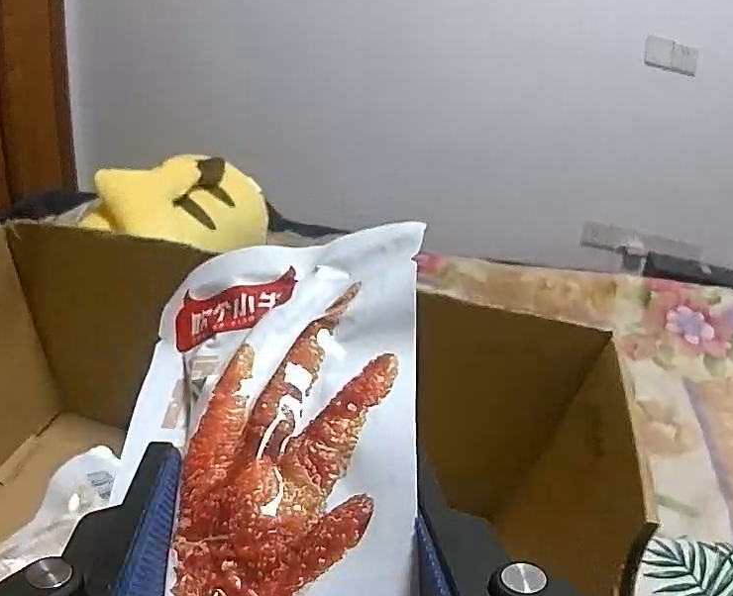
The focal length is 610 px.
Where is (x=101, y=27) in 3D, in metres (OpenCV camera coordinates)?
(-0.900, -0.961, 1.838)

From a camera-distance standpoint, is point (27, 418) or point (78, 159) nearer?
point (27, 418)

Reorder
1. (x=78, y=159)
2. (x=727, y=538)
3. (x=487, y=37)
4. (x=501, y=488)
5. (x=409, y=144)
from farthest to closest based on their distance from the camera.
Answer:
(x=78, y=159), (x=409, y=144), (x=487, y=37), (x=727, y=538), (x=501, y=488)

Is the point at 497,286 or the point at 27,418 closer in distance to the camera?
the point at 27,418

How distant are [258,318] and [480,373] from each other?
15.4 cm

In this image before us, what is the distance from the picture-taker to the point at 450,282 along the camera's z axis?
43.56 inches

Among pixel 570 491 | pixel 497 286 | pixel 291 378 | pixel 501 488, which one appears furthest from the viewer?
pixel 497 286

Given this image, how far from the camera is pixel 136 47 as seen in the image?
6.106 feet

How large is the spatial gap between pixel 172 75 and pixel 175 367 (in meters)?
2.02

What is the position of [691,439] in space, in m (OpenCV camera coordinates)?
(0.481, 0.200, 0.784)

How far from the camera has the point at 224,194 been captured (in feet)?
3.25

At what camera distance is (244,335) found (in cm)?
13.2

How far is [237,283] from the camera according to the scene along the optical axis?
142 mm

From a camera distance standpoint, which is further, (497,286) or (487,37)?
(487,37)

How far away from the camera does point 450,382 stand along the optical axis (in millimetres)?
271

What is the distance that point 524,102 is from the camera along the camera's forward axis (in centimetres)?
174.8

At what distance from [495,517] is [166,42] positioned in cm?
195.7

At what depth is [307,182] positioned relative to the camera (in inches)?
78.94

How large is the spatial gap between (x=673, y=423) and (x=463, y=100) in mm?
1250

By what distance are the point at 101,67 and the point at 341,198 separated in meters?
0.98

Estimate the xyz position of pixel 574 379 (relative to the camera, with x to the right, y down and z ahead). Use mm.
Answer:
(92, 35, 255)

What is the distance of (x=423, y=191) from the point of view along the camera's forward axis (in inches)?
76.81

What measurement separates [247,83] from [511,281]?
1.20 meters
